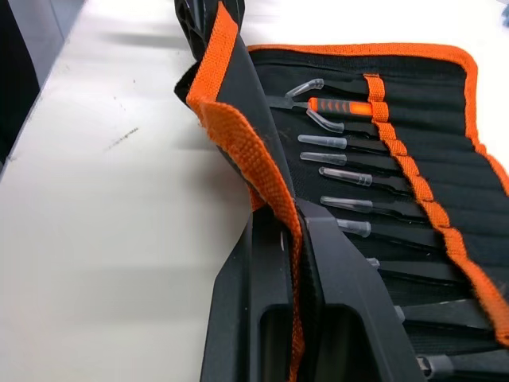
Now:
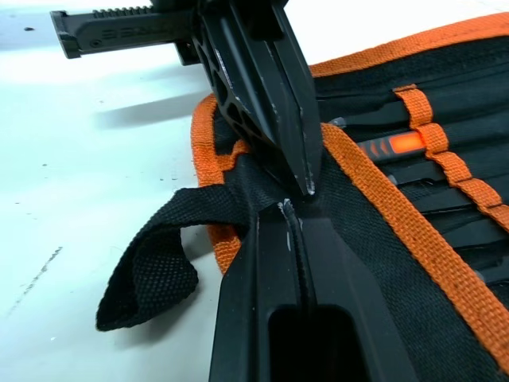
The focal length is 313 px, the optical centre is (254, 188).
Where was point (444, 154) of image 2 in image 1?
[383, 123]
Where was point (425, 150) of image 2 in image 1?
[371, 117]
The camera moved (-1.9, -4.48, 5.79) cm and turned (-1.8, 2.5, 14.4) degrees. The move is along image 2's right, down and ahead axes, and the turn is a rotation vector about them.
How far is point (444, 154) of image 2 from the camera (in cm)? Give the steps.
Same point in image 1: (383, 123)
Lens distortion: small
With the camera's turn undone = (383, 123) rotated by (1.8, -2.5, -14.4) degrees = (347, 86)
Shift in x = 347 − 444 = -97 px
Pixels from centre = 347 − 254 = 93 px
Depth = (focal length × move right − pixels from centre × move ahead) / shift = (313 × (-1.9) − 93 × 5.79) / (-97) = (-594.7 − 538.47) / (-97) = -1133.17 / (-97) = 11.7 cm
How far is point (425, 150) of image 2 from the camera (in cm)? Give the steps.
Same point in image 1: (371, 117)
Lens distortion: small
With the camera's turn undone = (371, 117) rotated by (1.8, -2.5, -14.4) degrees = (334, 83)
Shift in x = 334 − 425 = -91 px
Pixels from centre = 334 − 254 = 80 px
Depth = (focal length × move right − pixels from centre × move ahead) / shift = (313 × (-1.9) − 80 × 5.79) / (-91) = (-594.7 − 463.2) / (-91) = -1057.9 / (-91) = 11.6 cm
